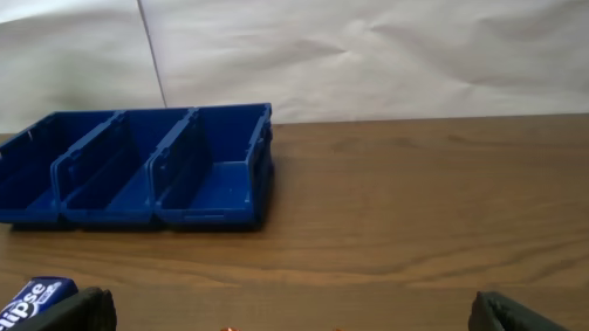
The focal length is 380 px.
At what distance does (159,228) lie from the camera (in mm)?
395

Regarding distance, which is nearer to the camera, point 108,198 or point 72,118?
point 108,198

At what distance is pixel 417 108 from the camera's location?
0.58 metres

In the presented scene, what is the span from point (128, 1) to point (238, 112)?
24.2 cm

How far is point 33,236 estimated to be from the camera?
0.40m

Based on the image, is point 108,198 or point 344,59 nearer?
point 108,198

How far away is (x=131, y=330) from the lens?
0.944 feet

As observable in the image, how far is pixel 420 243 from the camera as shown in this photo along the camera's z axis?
1.141 ft

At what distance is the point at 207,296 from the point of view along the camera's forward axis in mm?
312

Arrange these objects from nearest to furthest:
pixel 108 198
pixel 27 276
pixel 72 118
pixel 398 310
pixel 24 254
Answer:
pixel 398 310, pixel 27 276, pixel 24 254, pixel 108 198, pixel 72 118

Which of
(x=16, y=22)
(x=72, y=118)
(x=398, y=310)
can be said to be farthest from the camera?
(x=16, y=22)

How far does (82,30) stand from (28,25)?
0.273 ft

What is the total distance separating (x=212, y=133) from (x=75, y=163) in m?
0.15

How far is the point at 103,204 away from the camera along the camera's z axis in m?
0.42

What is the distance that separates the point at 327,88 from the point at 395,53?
107 millimetres

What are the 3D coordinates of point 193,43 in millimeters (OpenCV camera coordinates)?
(-145, -175, 556)

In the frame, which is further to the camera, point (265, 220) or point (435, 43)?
point (435, 43)

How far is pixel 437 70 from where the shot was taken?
54.6cm

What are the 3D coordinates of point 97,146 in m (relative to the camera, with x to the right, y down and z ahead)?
(-0.214, -0.020, 0.418)

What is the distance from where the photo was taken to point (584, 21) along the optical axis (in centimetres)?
50.1

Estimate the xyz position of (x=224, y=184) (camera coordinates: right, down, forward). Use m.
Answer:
(-0.083, 0.022, 0.453)

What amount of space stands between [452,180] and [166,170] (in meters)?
0.31

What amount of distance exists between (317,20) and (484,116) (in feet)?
0.94
